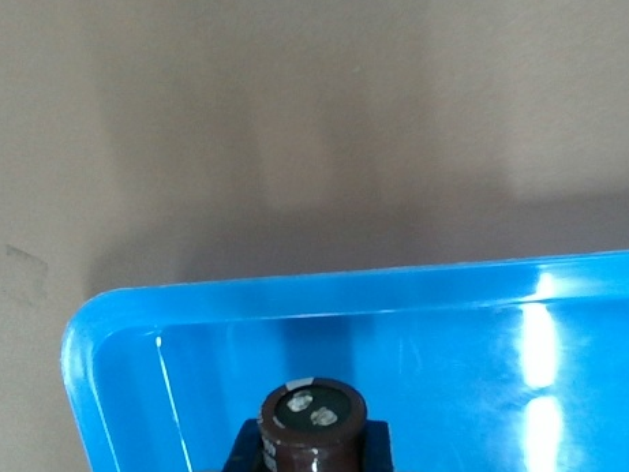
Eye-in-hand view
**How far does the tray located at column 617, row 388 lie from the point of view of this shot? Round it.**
0.18 m

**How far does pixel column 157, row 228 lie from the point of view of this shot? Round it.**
0.21 m

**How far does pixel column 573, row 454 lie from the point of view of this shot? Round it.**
0.19 m

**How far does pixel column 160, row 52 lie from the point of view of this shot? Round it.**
0.19 m

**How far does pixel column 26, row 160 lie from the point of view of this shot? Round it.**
0.22 m

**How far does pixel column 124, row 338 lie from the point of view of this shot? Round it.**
0.20 m

